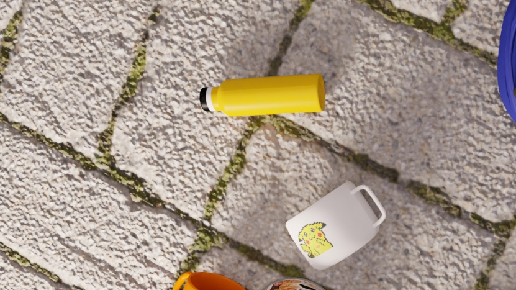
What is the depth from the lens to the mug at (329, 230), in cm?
64.3
